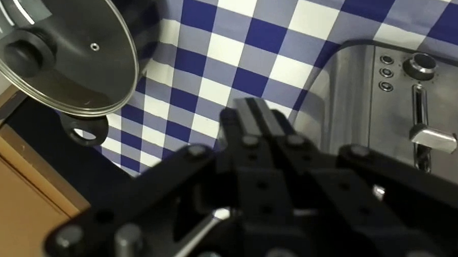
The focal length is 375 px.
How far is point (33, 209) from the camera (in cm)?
105.5
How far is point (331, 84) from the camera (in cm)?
38.5
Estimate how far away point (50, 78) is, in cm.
54.5
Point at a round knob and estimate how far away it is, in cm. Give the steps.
Position in the image: (420, 65)
Endpoints: (416, 79), (422, 53)
Size in the image = √((422 − 416)² + (79 − 53)²) = 27 px
True size ≈ 2.7 cm
Depth = focal length × true size ÷ size in the image = 375 × 2.7 ÷ 27 = 37.5 cm
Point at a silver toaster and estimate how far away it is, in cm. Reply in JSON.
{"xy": [394, 122], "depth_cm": 32.6}
